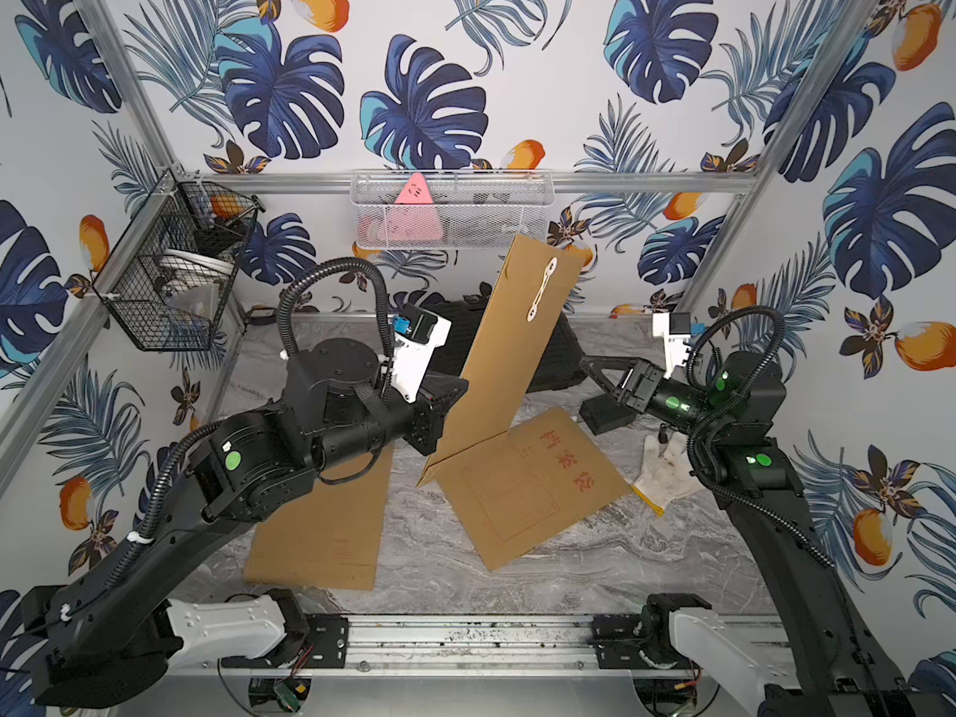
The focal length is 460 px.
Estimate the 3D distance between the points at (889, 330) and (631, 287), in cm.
58.0
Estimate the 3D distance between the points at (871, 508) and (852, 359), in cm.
23.0
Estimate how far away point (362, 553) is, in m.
0.859
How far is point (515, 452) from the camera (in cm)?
99.4
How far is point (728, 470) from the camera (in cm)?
51.7
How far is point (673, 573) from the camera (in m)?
0.836
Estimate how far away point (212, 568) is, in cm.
84.1
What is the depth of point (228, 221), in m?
0.953
